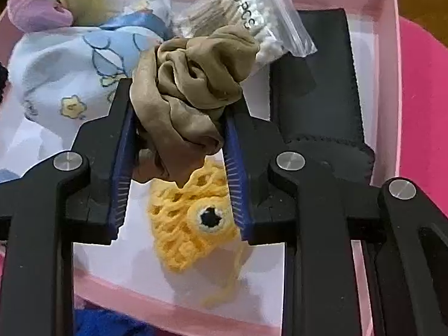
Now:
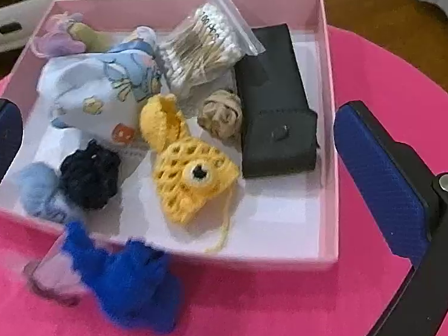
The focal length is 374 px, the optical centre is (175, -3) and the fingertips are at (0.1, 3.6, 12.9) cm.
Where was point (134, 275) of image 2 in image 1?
out of view
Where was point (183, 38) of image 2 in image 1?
[206, 15]
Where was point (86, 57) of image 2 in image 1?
[72, 34]
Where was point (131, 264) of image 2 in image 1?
out of view
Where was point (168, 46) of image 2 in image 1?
[185, 22]
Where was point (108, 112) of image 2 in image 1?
[93, 116]
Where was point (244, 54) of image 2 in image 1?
[286, 51]
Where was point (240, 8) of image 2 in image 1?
out of view
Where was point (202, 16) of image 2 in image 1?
out of view
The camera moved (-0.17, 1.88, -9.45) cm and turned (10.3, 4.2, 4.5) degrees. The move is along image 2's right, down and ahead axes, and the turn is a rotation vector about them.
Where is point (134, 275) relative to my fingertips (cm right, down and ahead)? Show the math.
Match in image 1: out of view, so can't triangulate
Depth ≈ 17.0 cm
Right of the camera ≈ -2.4 cm
Down from the camera ≈ 16.0 cm
Offset = (right, down, depth) - fingertips = (-2.4, 16.0, 17.0) - (0.1, 3.6, 12.9) = (-2.5, 12.4, 4.1) cm
Between the fingers? no
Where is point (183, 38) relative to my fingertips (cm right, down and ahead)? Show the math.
Match in image 1: (206, 15)
Lens distortion: small
Without the rotation = (206, 15) rotated by (-10.3, -4.2, -4.5) degrees = (183, 82)
Parallax in y = 82 - 38 = 44 px
Pixels from centre = 82 - (-3) = 85 px
Depth = (focal length · move down - pixels from centre · move ahead) / parallax = (374 · 1.88 - 85 · (-9.45)) / 44 = (703.12 - (-803.25)) / 44 = 1506.37 / 44 = 34.2 cm
Right of the camera = (x - centre x) · depth / focal length = (183 - 175) · 34.2 / 374 = 0.7 cm
Down from the camera = (y - centre y) · depth / focal length = (38 - (-3)) · 34.2 / 374 = 3.7 cm
Offset = (right, down, depth) - fingertips = (0.7, 3.7, 34.2) - (0.1, 3.6, 12.9) = (0.6, 0.1, 21.3) cm
Between the fingers? no
